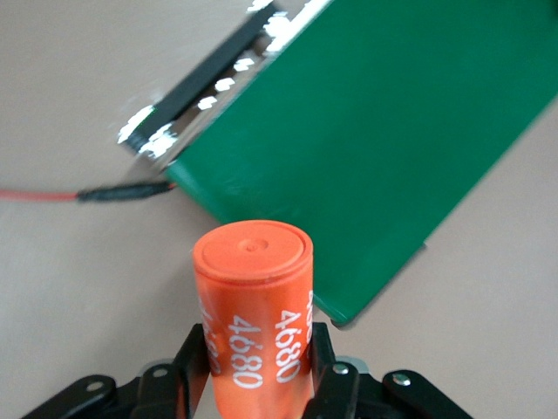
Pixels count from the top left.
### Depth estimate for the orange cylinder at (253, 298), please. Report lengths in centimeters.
It's 11.6 centimetres away.

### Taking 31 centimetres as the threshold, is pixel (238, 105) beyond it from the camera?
No.

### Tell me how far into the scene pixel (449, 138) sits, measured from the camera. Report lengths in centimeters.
Depth: 21.2 centimetres.

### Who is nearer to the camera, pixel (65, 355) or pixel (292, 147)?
The nearer one is pixel (292, 147).

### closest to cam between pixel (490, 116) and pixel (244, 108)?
Pixel (244, 108) is the nearer one.

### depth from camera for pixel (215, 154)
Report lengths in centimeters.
Around 18.5 centimetres.

